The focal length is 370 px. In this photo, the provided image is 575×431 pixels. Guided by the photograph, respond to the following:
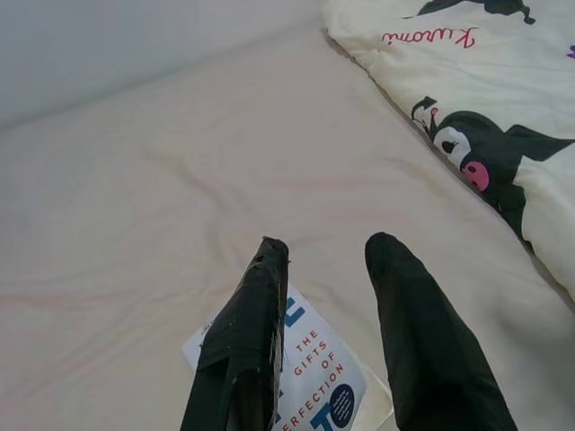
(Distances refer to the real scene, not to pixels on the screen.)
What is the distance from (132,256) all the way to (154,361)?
0.533ft

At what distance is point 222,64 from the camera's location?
82.4 centimetres

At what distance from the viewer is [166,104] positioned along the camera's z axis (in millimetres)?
776

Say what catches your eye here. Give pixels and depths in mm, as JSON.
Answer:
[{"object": "book", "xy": [316, 387], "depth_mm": 342}]

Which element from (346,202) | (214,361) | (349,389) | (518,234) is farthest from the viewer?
(346,202)

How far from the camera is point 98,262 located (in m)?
0.521

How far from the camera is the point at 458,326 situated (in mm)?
70

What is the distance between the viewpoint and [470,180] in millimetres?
463

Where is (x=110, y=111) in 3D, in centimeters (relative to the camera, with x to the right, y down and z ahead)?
(-40.0, -23.0, 80.4)

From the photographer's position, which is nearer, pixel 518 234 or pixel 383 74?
pixel 518 234

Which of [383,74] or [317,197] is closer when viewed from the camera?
[317,197]

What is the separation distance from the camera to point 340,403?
32.0 cm

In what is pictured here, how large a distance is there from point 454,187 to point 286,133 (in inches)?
11.10

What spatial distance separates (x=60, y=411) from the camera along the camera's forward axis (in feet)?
1.319

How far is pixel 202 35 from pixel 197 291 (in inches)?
24.49

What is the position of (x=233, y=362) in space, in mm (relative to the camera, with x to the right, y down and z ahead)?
(-10, 25, 62)

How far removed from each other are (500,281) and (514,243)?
0.168 ft

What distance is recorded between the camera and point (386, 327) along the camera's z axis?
84 mm
